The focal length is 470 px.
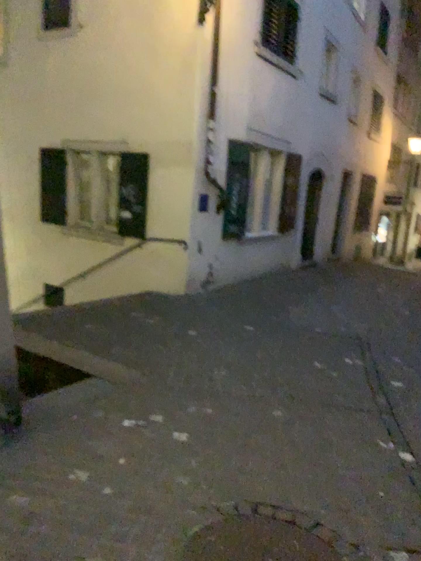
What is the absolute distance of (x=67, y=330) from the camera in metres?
4.84

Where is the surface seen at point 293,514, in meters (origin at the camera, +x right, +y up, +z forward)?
(0.41, -1.18, 2.30)

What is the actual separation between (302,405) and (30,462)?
2.17 metres

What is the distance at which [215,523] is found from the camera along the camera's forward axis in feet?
6.98

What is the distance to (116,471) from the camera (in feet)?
8.44

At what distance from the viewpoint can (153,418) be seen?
3.29 metres

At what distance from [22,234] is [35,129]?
2.29 feet

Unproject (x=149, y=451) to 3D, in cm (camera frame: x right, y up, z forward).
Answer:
(-37, -107, 283)

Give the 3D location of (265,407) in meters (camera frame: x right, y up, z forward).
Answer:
(0.44, -1.06, 3.71)

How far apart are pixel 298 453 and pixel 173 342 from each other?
7.24 feet

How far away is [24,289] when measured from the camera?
302 centimetres

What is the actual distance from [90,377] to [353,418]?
2.23 metres

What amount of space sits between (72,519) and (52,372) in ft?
7.78

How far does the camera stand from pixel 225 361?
15.4 ft

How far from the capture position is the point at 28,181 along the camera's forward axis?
3.01 meters

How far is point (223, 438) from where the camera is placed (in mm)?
3092

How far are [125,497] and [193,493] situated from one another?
349 mm

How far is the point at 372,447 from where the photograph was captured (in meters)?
3.24
